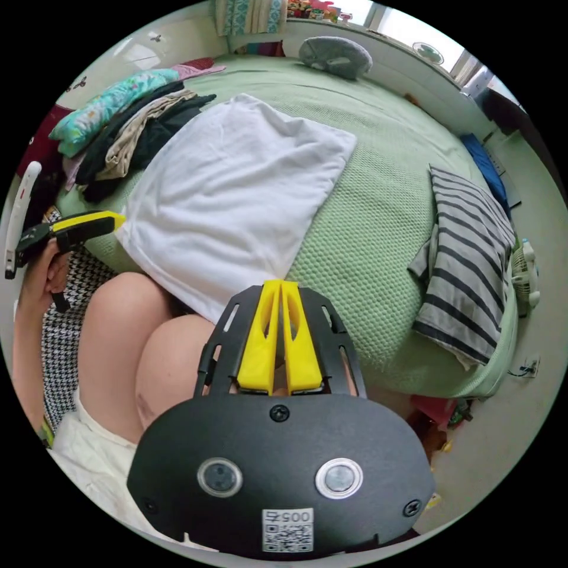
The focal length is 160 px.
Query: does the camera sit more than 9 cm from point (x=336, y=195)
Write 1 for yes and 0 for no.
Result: 1
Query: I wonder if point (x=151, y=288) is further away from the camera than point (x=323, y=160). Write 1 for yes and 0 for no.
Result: 0
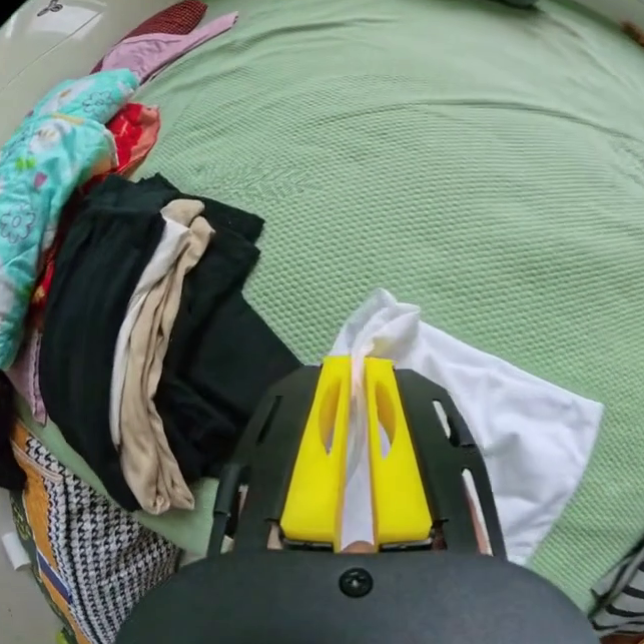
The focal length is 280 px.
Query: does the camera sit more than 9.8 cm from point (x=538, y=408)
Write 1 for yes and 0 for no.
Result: 1
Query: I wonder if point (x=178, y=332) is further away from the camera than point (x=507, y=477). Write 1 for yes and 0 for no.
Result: 1
